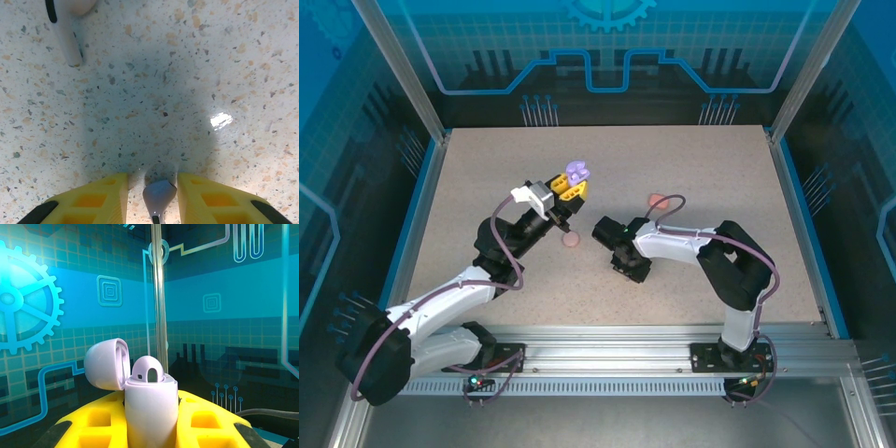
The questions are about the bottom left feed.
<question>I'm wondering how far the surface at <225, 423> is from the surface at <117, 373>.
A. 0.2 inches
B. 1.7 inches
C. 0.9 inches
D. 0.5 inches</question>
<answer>B</answer>
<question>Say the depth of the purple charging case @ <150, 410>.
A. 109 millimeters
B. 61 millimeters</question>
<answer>B</answer>
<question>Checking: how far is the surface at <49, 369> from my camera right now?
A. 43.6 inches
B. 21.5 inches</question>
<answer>B</answer>
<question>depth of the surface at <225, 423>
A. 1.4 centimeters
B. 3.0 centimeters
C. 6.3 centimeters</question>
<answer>C</answer>
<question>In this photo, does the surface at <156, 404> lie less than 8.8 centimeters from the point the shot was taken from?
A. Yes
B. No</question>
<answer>A</answer>
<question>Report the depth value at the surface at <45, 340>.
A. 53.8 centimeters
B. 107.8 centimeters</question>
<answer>A</answer>
